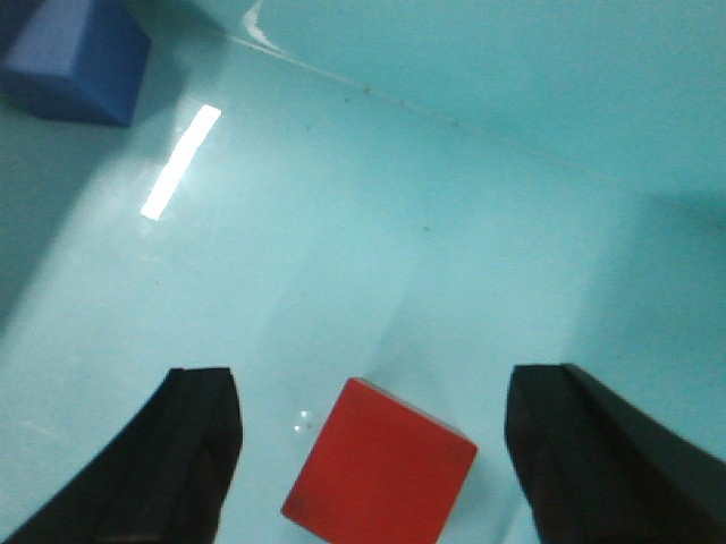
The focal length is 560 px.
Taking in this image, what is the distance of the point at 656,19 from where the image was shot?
0.410 ft

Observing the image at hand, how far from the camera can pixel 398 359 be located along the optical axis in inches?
7.24

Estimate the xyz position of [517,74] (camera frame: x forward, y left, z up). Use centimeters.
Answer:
(16.0, -4.4, 5.1)

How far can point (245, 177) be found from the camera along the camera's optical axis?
20.2cm

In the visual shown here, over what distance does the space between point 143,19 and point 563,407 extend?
0.201m

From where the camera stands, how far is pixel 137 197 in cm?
20.2

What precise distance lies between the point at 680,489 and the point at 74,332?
0.603 feet

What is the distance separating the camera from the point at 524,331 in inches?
7.24

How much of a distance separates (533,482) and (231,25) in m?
0.179

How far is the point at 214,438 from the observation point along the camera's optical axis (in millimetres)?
95

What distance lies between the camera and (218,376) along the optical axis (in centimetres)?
10.6

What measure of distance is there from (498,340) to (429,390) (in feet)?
0.091

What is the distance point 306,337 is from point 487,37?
0.107 meters

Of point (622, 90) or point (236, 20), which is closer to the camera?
point (622, 90)

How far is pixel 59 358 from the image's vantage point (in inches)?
7.48

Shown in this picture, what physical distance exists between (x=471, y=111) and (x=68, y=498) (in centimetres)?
15.7

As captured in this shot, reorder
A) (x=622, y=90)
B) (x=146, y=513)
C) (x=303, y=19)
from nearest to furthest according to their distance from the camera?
(x=146, y=513)
(x=622, y=90)
(x=303, y=19)

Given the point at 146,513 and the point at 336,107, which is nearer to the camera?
the point at 146,513

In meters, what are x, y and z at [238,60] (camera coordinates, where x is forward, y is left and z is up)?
(0.211, 0.047, 0.073)

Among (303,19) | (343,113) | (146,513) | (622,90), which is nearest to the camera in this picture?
(146,513)

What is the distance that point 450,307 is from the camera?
0.187 m

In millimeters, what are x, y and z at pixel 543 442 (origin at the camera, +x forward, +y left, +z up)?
(89, -28, -30)

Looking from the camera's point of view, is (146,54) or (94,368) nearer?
(94,368)
